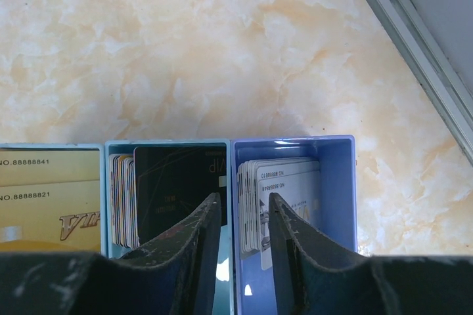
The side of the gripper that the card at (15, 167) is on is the left.
